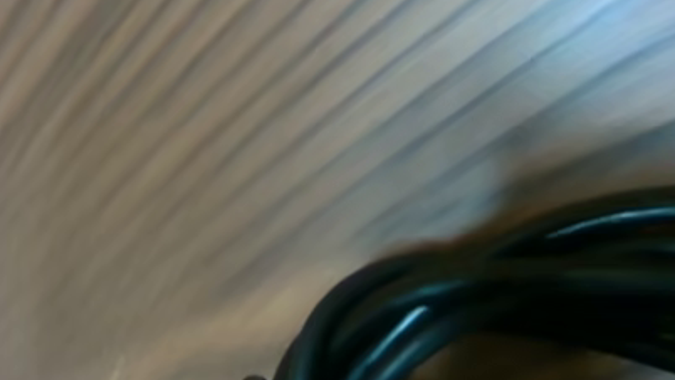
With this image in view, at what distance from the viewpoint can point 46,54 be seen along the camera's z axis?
13.2 cm

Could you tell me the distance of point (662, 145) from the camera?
83mm

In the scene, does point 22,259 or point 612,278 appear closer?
point 612,278

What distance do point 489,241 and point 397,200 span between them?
0.02 meters

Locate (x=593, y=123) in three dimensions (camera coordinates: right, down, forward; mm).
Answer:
(40, -10, 86)

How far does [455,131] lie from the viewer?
0.310 feet

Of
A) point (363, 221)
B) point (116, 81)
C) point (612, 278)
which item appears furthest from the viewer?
point (116, 81)

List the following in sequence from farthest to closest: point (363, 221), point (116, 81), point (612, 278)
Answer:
point (116, 81)
point (363, 221)
point (612, 278)

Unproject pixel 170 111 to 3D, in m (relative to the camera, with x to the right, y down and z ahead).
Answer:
(-0.036, -0.017, 0.118)

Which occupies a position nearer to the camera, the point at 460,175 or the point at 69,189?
the point at 460,175

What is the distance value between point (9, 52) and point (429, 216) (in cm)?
11.5

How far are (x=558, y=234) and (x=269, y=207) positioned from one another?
54 mm

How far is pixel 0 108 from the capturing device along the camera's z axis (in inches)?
5.50

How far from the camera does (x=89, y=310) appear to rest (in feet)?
0.43

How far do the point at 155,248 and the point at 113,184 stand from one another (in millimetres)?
19

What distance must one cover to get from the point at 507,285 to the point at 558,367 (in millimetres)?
18

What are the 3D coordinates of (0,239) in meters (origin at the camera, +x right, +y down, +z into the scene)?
(-0.090, 0.013, 0.142)

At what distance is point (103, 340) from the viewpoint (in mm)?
129

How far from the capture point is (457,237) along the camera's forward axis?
0.10 metres

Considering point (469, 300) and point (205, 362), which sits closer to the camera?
point (469, 300)

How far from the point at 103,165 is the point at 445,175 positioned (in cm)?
8.0

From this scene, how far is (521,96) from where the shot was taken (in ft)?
0.30

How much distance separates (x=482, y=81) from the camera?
0.303ft
